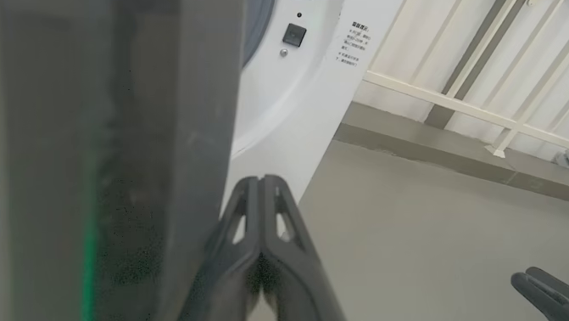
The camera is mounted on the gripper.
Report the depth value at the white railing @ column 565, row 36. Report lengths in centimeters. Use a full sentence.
In camera coordinates, the white railing @ column 565, row 36 has a depth of 144.1 cm.
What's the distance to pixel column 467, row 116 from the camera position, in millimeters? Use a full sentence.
The depth of pixel column 467, row 116 is 1631 mm.
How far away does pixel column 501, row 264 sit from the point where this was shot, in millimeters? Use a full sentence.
The distance between the lens and pixel column 501, row 264 is 1118 mm.
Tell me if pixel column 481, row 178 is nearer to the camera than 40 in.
No
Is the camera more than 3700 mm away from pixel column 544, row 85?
No
